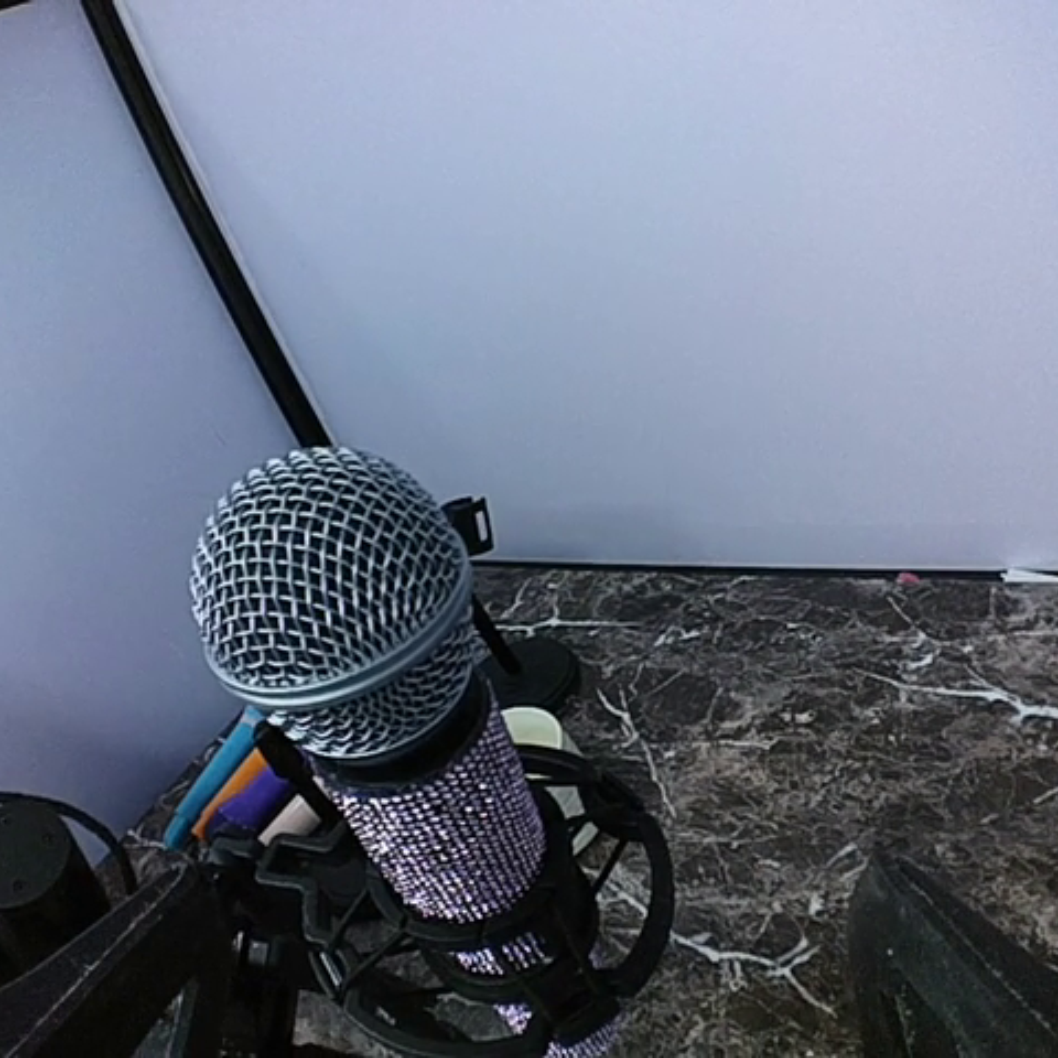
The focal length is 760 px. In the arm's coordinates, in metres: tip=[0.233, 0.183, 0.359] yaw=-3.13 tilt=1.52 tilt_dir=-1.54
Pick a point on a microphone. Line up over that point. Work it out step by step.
Microphone: at (329, 571)
Spot straight below the gripper: below the image
Error right in the image ~ -0.024 m
Error up in the image ~ 0.048 m
Image right, in the arm's axes = (cos(yaw), sin(yaw)) = (cos(-3.13), sin(-3.13)) = (-1.000, -0.012)
Image up, in the arm's axes = (-sin(yaw), cos(yaw)) = (0.012, -1.000)
Move = error right * image right + error up * image up = -0.024 * (-1.000, -0.012) + 0.048 * (0.012, -1.000) = (0.025, -0.048) m
Target = tip + move = (0.233, 0.183) + (0.025, -0.048) = (0.258, 0.135) m
Distance to move = sqrt(0.025**2 + (-0.048)**2) = 0.054 m
Lined up before the move (within 0.02 m)? 0.054 >= 0.02, so no
